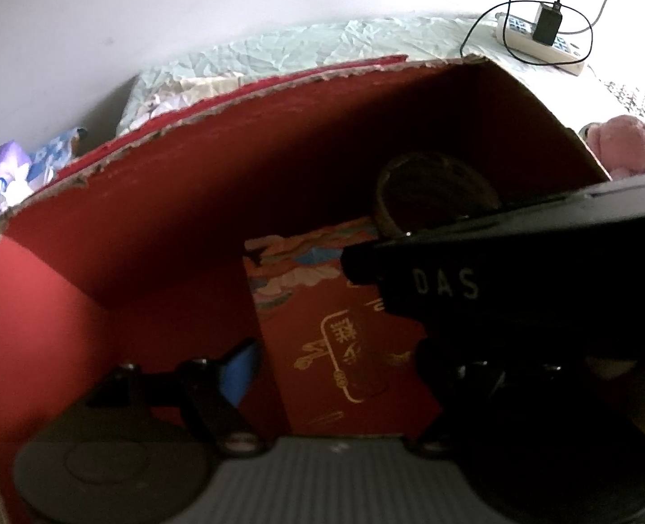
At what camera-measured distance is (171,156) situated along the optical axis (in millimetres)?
140

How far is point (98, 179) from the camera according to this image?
0.129 meters

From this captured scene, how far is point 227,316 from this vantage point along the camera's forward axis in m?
0.218

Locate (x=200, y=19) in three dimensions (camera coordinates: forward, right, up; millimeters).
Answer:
(380, -190, 362)

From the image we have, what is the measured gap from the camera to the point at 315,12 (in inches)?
16.50

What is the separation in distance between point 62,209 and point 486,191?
24.8 cm

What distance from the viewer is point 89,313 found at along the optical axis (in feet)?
0.633

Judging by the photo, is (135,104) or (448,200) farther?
(135,104)

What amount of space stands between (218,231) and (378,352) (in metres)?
0.119

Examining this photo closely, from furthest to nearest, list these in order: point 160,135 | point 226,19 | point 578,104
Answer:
point 226,19 > point 578,104 > point 160,135

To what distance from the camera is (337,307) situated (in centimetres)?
17.2

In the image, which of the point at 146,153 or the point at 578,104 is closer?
the point at 146,153

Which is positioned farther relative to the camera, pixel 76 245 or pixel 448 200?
pixel 448 200

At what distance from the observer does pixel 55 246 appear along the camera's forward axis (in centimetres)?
14.8

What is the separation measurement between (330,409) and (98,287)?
176 mm

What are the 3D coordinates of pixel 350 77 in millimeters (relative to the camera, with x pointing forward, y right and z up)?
(140, 12, 87)

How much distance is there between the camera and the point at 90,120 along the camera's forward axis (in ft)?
1.466

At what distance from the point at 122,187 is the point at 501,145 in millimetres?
209

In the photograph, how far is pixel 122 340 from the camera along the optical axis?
0.695ft

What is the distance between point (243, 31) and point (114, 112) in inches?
10.28

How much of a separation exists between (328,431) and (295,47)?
0.458 m

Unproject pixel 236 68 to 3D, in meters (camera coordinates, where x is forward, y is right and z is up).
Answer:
(0.377, -0.117, 0.254)

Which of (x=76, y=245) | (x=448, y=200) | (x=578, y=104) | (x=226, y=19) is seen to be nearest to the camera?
(x=76, y=245)
